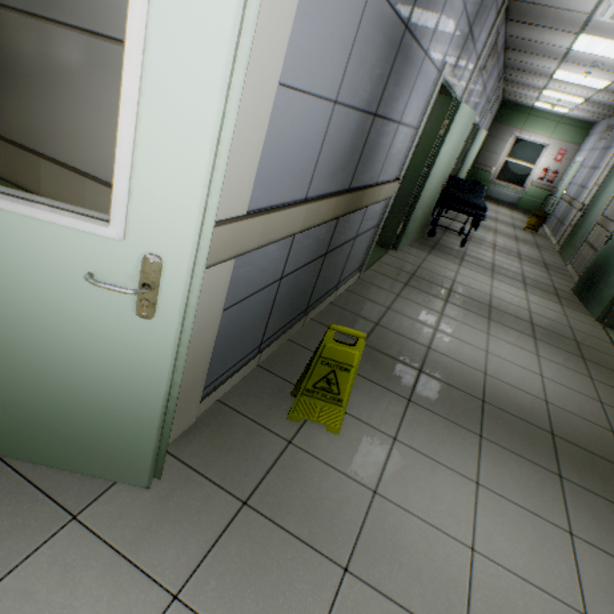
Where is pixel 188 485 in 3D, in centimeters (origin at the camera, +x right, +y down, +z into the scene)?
(-54, 81, 184)

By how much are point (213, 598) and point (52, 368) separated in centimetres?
102

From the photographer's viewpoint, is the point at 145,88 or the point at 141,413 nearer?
the point at 145,88

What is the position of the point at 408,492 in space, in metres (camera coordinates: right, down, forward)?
(0.52, 0.98, 2.27)

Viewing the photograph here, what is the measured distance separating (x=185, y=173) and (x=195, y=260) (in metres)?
0.26

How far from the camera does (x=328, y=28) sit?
1802mm

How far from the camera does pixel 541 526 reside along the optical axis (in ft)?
7.79

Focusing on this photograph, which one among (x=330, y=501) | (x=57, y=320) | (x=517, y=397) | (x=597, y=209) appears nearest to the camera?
(x=57, y=320)

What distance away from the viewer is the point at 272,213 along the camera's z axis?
1.93 m

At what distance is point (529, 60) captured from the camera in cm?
908

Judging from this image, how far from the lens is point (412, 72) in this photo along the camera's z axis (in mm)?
3319

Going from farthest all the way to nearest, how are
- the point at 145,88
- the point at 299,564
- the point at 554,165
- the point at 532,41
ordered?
the point at 554,165 → the point at 532,41 → the point at 299,564 → the point at 145,88

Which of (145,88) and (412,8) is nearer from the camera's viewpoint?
(145,88)

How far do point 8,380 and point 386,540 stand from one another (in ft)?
5.71

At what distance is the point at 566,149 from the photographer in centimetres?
1636

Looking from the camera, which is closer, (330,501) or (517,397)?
(330,501)

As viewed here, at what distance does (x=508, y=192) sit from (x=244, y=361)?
56.3 ft

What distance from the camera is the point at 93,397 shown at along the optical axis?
1.50 meters

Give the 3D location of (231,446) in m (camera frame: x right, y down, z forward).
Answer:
(-0.40, 0.72, 2.13)

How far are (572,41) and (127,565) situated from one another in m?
8.76

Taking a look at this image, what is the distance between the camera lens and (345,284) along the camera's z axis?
4515 millimetres

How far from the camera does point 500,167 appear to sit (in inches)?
681

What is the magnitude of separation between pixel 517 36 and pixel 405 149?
4.92 m
